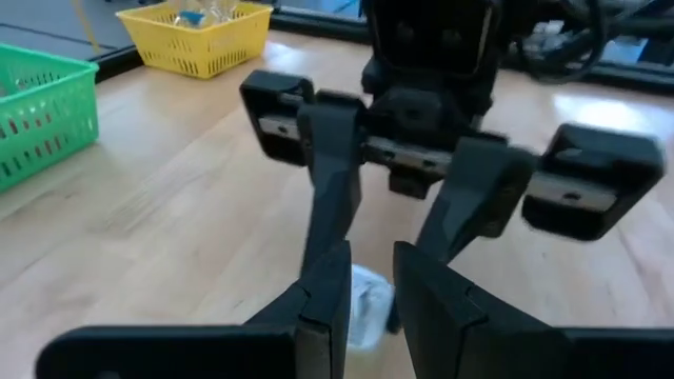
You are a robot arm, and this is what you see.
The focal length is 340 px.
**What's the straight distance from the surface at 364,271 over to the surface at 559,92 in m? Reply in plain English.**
A straight line from the surface at 364,271 to the surface at 559,92 would be 0.454 metres long.

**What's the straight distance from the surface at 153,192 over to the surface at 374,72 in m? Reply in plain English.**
A straight line from the surface at 153,192 to the surface at 374,72 would be 0.170 metres long.

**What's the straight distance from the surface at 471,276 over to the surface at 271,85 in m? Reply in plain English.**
A straight line from the surface at 471,276 to the surface at 271,85 would be 0.151 metres long.

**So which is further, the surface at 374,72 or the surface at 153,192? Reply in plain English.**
Of the surface at 374,72 and the surface at 153,192, the more remote from the camera is the surface at 153,192.

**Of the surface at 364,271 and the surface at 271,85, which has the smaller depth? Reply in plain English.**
Out of the surface at 364,271 and the surface at 271,85, closest to the camera is the surface at 364,271.

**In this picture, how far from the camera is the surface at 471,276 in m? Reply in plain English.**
The surface at 471,276 has a depth from the camera of 0.196 metres.

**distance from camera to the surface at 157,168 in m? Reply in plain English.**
The camera is separated from the surface at 157,168 by 0.251 metres.

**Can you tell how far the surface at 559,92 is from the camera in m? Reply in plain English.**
Seen from the camera, the surface at 559,92 lies at a depth of 0.444 metres.

